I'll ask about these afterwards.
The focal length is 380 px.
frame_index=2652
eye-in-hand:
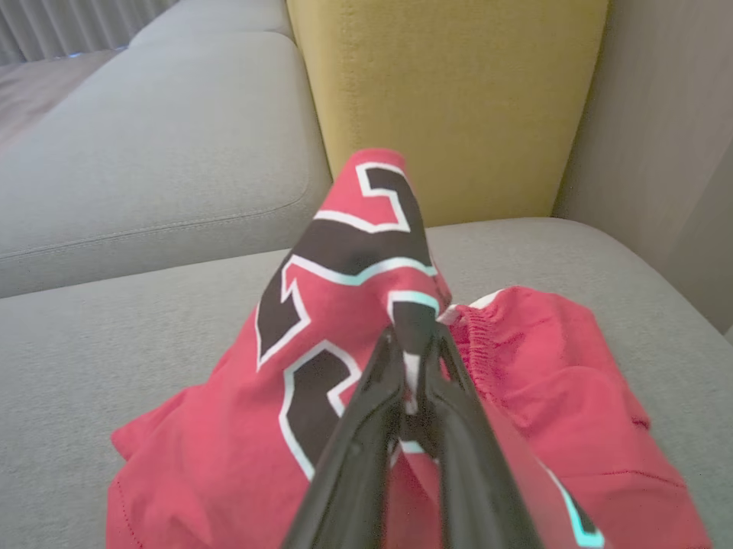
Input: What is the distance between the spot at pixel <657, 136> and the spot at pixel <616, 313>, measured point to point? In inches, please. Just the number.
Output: 8
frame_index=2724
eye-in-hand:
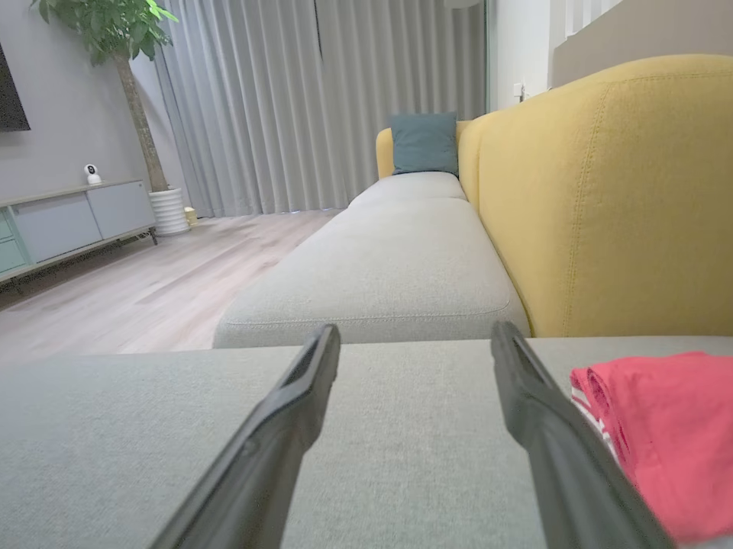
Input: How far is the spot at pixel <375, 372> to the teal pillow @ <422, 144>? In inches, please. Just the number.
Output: 100
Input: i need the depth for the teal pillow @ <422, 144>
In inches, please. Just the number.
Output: 106
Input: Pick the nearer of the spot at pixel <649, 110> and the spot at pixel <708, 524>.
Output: spot at pixel <708, 524>
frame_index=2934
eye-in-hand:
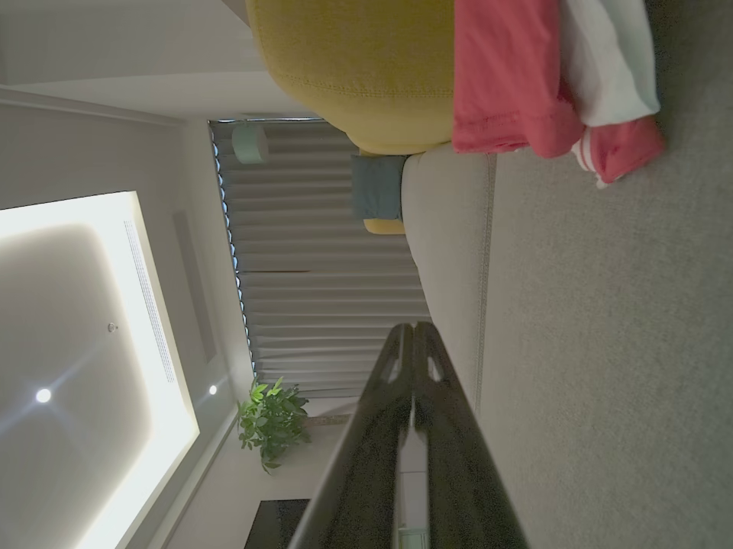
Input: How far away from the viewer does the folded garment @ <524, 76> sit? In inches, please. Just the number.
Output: 7
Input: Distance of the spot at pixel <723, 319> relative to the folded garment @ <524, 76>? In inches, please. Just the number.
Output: 5
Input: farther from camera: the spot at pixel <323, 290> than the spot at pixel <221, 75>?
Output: Yes
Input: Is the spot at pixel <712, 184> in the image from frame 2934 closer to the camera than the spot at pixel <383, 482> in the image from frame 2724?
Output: Yes
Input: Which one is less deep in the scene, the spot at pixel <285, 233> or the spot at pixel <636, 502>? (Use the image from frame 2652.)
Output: spot at pixel <636, 502>
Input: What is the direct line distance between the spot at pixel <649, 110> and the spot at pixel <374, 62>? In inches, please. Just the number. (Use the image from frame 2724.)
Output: 135
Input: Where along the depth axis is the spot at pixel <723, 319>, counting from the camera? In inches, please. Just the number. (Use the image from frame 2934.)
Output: 4
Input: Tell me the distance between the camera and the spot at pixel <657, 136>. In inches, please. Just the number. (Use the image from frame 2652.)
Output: 14
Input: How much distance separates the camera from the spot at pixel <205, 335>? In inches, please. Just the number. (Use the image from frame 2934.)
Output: 149
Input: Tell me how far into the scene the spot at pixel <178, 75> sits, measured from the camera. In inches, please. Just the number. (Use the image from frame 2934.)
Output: 72
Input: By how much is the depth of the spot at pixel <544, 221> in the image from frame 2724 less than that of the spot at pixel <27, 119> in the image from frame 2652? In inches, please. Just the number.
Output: 57
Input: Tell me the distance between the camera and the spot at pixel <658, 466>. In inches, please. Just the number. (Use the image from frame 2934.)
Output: 6
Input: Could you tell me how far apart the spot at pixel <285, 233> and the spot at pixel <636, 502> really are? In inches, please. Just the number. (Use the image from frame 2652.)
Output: 19
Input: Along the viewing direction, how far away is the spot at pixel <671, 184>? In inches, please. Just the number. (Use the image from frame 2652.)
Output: 13
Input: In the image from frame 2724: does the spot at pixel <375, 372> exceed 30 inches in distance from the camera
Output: No
